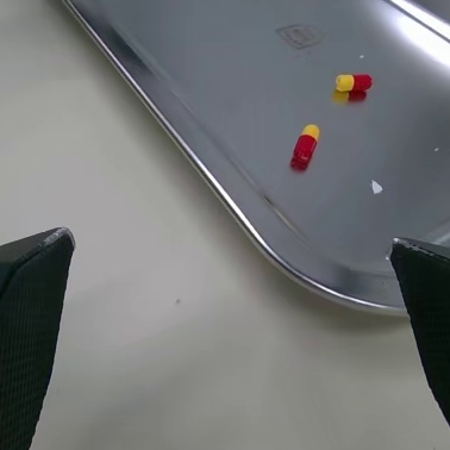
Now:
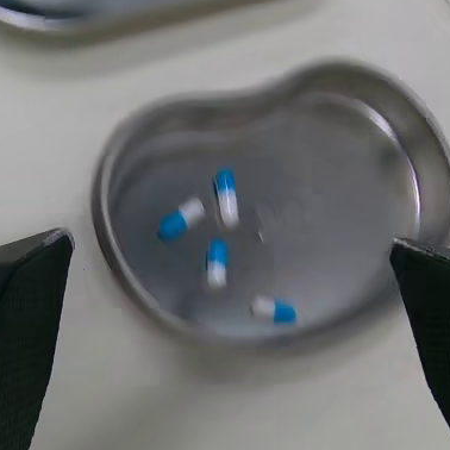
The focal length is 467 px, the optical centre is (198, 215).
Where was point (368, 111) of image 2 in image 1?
out of view
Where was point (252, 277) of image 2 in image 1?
out of view
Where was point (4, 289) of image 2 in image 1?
on the gripper
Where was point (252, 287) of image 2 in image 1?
out of view
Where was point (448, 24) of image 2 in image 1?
out of view
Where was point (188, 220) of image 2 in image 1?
out of view
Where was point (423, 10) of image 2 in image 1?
out of view
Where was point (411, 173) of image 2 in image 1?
out of view
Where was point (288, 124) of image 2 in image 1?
out of view
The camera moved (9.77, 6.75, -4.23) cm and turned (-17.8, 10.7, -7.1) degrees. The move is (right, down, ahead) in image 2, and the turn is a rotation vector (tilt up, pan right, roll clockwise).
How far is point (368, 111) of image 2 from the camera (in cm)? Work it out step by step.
Match in image 1: out of view, so can't triangulate
Estimated depth ≈ 24.0 cm
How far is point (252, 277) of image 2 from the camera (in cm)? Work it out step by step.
Match in image 1: out of view, so can't triangulate
Estimated depth ≈ 19.9 cm
